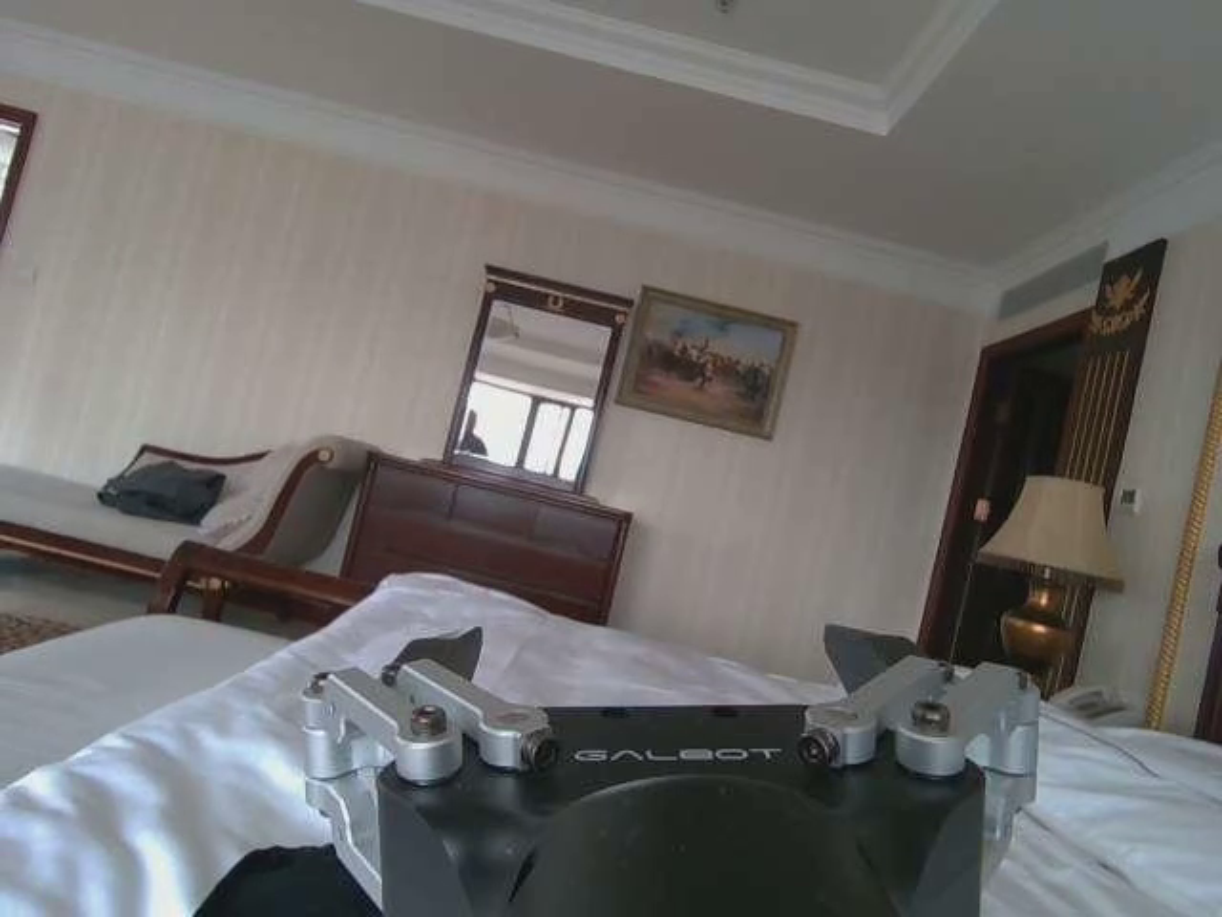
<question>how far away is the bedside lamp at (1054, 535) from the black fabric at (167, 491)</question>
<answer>~3.32 m</answer>
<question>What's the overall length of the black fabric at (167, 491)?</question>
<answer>~0.43 m</answer>
